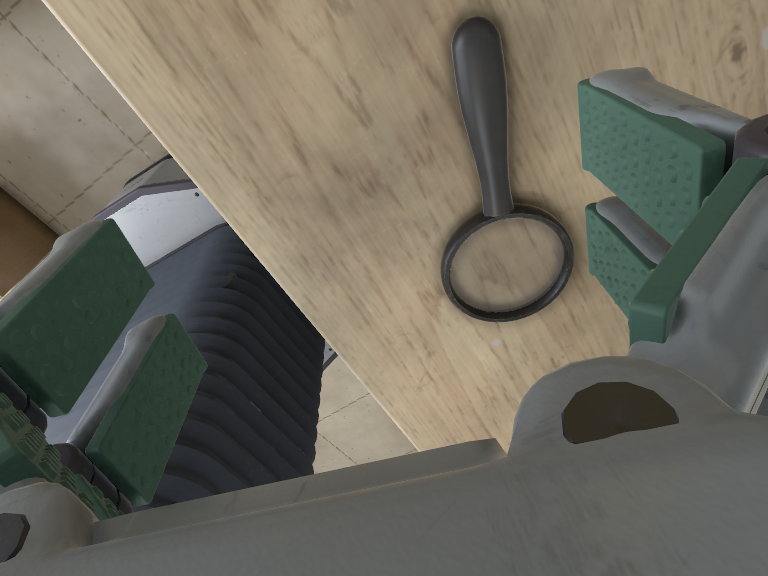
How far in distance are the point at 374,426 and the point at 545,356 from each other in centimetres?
140.3

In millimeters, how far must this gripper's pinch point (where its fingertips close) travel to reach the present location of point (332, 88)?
171

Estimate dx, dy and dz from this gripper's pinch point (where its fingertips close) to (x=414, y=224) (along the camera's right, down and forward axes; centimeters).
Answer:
(2.4, -2.9, 18.6)

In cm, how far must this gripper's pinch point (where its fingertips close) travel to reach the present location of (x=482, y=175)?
17.6

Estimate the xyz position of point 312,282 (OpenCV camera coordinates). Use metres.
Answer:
(-0.047, -0.004, 0.336)

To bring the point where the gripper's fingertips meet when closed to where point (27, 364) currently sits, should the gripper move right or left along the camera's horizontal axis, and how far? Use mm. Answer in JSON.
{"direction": "left", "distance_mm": 58}

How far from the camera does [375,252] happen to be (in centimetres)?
32.5

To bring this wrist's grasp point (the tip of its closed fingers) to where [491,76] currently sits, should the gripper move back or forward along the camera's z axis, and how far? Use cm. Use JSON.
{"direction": "forward", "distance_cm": 12.3}

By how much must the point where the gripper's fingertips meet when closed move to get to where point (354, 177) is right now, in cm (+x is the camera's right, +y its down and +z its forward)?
(-1.2, -5.4, 16.8)

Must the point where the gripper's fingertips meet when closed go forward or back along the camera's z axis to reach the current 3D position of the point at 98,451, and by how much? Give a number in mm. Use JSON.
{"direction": "back", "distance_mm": 27}

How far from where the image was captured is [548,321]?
1.186 ft

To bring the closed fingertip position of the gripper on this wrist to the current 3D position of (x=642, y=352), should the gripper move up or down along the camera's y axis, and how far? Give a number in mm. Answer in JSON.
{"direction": "down", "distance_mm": 17}

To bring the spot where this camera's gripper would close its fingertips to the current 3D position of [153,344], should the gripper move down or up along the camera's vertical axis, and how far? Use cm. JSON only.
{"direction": "down", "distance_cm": 2.5}

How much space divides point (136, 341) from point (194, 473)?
0.473m

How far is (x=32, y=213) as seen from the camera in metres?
1.237

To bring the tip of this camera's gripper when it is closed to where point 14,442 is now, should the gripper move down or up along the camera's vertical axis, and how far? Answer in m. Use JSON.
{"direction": "down", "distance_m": 0.029}

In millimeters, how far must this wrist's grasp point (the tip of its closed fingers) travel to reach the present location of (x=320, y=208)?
185

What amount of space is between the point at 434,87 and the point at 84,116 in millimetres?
1124

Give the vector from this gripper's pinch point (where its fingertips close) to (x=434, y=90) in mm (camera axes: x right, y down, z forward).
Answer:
(32, -95, 142)

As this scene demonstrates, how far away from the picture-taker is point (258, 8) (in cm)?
24.7
